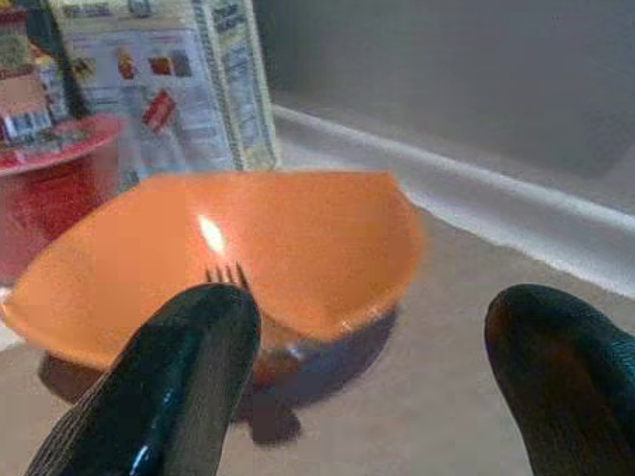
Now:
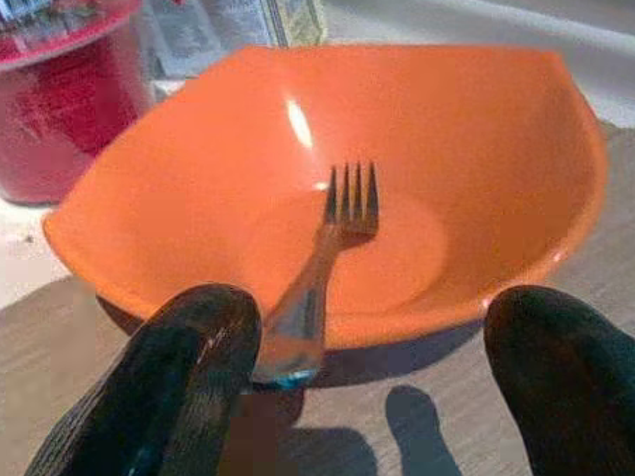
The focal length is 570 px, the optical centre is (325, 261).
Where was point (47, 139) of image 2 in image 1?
[29, 231]
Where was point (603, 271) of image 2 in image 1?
[459, 350]
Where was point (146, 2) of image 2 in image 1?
[129, 131]
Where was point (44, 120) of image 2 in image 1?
[29, 215]
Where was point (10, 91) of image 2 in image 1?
[5, 191]
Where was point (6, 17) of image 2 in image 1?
[12, 136]
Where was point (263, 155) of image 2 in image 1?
[203, 251]
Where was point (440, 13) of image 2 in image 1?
[370, 152]
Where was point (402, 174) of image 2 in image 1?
[311, 271]
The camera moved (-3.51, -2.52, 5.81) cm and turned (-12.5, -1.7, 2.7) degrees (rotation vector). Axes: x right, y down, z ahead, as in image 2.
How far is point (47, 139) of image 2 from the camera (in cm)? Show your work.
Same point in image 1: (29, 231)
Lens distortion: small
Corrected for the turn = (29, 231) rotated by (12.5, 1.7, -2.7) degrees = (37, 118)
Parallax in y = 118 - 139 = -21 px
Pixels from centre = 118 - 261 = -143 px
Depth = (focal length · move down - pixels from centre · move ahead) / parallax = (570 · (-2.52) - (-143) · 5.81) / (-21) = (-1436.4 - (-830.83)) / (-21) = -605.57 / (-21) = 28.8 cm
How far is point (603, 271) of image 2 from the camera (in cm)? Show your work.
Same point in image 1: (459, 350)
Lens distortion: small
Corrected for the turn = (459, 350) rotated by (12.5, 1.7, -2.7) degrees = (477, 218)
Parallax in x = 477 - 603 = -126 px
Pixels from centre = 477 - 325 = 152 px
Depth = (focal length · move right - pixels from centre · move ahead) / parallax = (570 · (-3.51) - 152 · 5.81) / (-126) = (-2000.7 - 883.12) / (-126) = -2883.82 / (-126) = 22.9 cm
